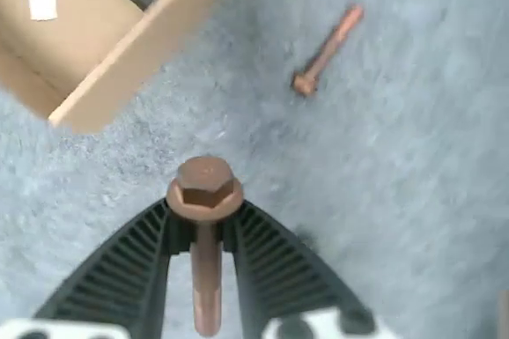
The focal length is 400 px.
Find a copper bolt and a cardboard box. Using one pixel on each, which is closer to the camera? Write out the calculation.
Copper bolt: pixel (304, 84), depth ≈ 27.7 cm
Cardboard box: pixel (75, 66), depth ≈ 30.6 cm
Compare the depths: 27.7 < 30.6
Answer: copper bolt
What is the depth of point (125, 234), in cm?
10.5
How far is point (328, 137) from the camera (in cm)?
28.9
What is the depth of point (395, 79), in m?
0.287
